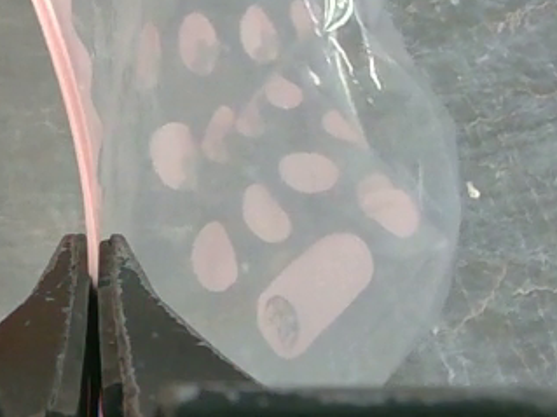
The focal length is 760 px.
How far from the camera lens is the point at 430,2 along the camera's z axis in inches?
19.30

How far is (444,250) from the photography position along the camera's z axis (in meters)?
0.421

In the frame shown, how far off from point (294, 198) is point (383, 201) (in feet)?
0.187

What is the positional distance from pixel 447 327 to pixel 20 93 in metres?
0.245

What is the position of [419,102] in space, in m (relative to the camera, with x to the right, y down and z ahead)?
(0.077, -0.061, 0.454)

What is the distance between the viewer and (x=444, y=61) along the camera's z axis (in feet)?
1.559

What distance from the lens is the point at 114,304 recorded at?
10.2cm

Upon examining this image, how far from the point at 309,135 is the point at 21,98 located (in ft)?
0.469

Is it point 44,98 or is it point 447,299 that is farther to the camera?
point 447,299

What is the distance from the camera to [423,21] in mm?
481

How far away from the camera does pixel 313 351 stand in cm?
34.8

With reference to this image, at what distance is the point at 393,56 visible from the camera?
1.503 feet

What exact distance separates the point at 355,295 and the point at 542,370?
0.115m

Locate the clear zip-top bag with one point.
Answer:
[275,93]

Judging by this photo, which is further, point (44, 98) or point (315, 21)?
point (315, 21)

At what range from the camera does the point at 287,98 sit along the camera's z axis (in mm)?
369

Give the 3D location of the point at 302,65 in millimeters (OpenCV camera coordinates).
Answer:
(11, -71, 383)
